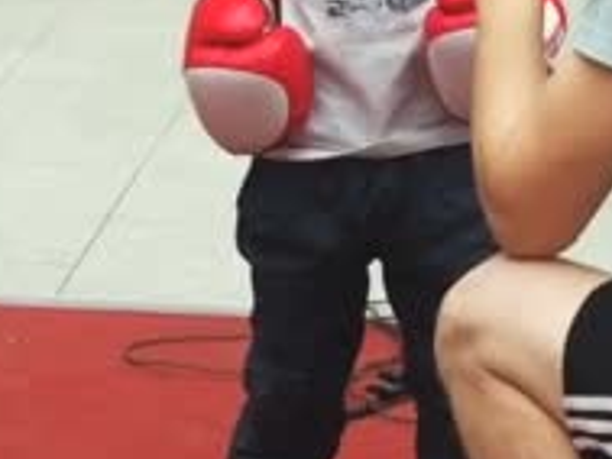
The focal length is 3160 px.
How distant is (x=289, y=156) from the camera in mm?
3837

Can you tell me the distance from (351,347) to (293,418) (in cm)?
11

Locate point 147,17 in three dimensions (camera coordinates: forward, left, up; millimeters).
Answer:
(6781, 339, 454)

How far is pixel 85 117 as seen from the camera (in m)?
6.05

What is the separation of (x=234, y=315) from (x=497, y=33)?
184 cm

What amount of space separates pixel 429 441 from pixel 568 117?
881 millimetres

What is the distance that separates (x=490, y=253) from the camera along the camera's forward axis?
3.80 m

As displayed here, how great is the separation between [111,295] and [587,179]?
2022 millimetres

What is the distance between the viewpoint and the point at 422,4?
3779mm

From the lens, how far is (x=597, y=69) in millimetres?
3104

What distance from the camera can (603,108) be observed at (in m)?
3.11

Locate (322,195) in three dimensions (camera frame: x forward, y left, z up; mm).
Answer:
(3832, -20, 41)

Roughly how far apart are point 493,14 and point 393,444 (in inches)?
53.1

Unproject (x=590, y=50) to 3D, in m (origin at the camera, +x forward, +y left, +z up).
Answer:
(3.10, -0.28, 0.18)

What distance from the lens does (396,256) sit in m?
3.85

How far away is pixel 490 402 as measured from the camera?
3258 millimetres

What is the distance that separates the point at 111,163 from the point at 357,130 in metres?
2.04

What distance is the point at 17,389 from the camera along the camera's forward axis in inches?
184
